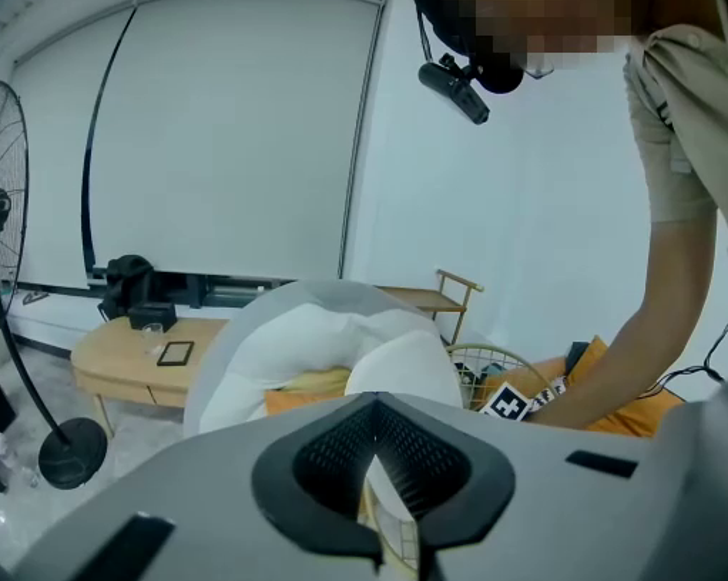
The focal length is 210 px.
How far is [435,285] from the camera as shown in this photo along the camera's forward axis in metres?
1.28

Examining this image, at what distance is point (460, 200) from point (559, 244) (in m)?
0.66

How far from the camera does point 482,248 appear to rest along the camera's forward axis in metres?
1.28

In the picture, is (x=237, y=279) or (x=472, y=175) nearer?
(x=472, y=175)

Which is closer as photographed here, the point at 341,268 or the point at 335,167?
the point at 335,167

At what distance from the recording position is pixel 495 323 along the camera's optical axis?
4.762 ft

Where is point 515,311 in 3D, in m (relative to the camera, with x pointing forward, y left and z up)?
(1.284, -1.030, -0.148)

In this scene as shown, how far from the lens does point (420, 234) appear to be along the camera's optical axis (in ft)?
3.79

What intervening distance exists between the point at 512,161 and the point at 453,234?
701mm

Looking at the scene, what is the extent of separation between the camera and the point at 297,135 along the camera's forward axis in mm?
974

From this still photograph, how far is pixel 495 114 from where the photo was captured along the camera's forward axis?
997 millimetres

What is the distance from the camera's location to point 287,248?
45.83 inches

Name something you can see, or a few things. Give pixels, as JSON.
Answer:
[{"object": "low wooden table", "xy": [131, 346]}, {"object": "big white beanbag", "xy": [287, 333]}, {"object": "chair cushion", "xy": [395, 373]}]

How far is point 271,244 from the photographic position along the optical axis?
113.5 cm

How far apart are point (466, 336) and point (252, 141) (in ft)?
6.09

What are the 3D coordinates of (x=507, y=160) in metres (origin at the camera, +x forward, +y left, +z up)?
(1.117, -0.947, 0.861)

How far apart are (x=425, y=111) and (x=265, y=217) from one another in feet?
3.43
